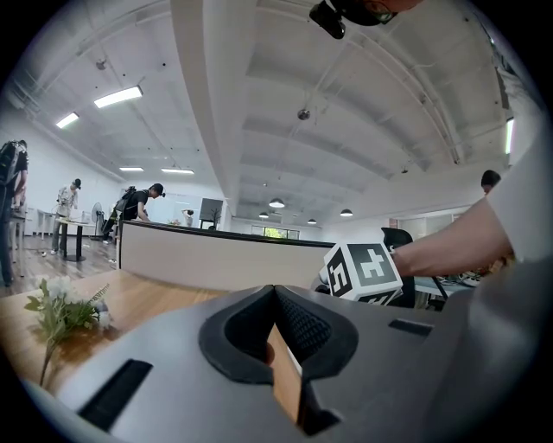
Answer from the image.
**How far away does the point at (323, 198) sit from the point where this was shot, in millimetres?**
5775

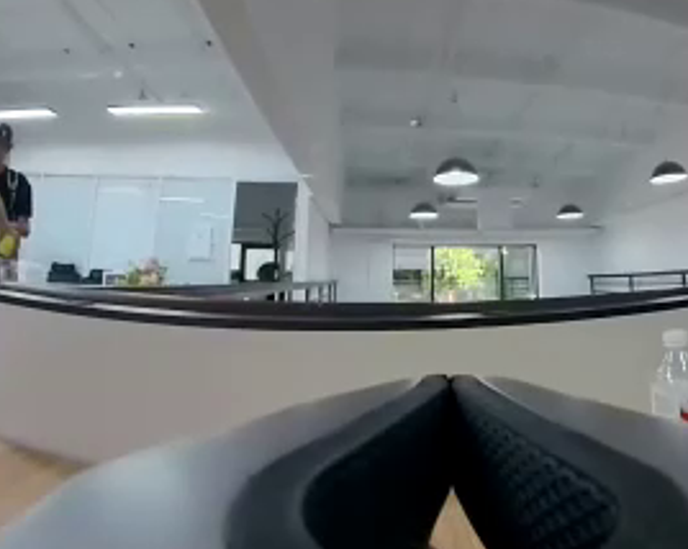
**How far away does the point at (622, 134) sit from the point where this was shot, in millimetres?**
4474

